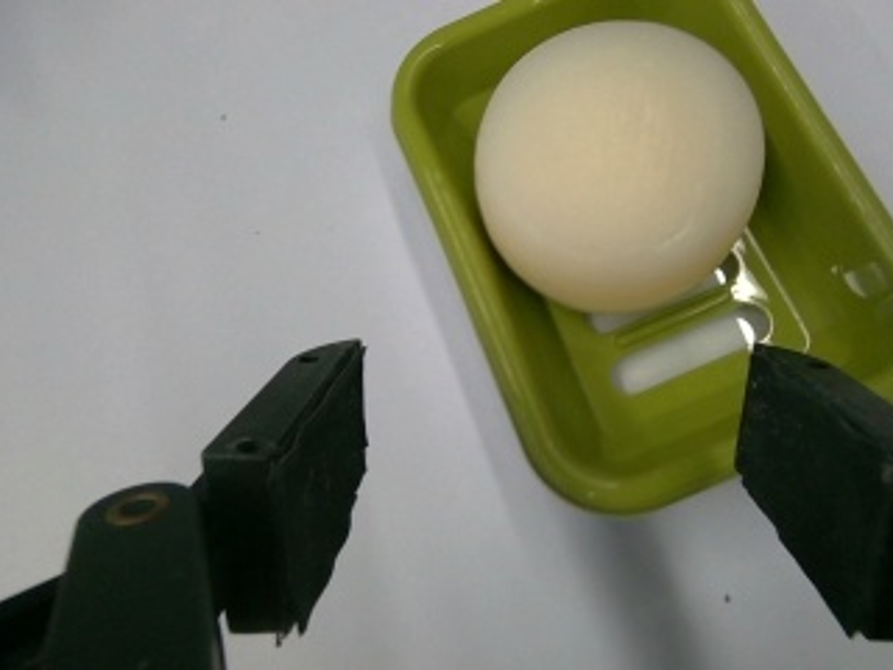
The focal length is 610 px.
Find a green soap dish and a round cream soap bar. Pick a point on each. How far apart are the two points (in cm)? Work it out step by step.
Green soap dish: pixel (573, 420), depth ≈ 14.3 cm
Round cream soap bar: pixel (618, 160), depth ≈ 13.0 cm
Gap across the image ≈ 5.8 cm
Depth gap = 14.3 − 13.0 = 1.3 cm
Straight-line distance = √(gap across the image² + depth gap²) = √(5.8² + 1.3²) = 5.9 cm
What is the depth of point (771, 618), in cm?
14.6
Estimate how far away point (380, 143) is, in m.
0.195
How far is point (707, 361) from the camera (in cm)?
15.8
